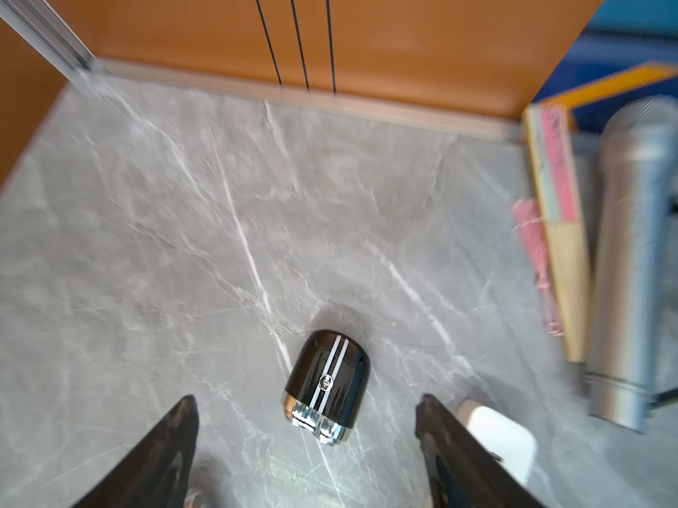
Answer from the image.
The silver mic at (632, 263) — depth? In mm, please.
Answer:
226mm
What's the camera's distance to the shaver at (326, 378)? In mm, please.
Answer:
214mm
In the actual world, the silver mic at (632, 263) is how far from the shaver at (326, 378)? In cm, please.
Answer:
23.0cm
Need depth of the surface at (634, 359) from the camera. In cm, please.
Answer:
20.8cm
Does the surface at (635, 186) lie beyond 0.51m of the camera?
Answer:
Nope
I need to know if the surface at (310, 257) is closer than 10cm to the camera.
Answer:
Nope
